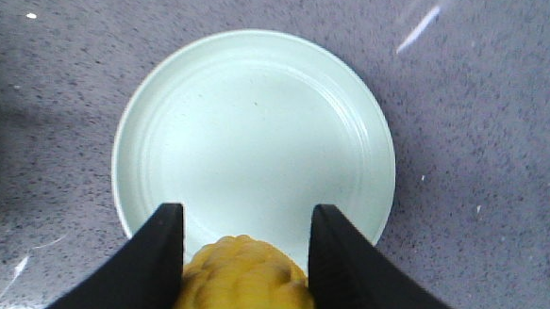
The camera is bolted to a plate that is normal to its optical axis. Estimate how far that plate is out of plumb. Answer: 78 deg
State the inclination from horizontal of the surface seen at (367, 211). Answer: 31 deg
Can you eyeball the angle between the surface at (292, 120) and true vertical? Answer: 78 deg
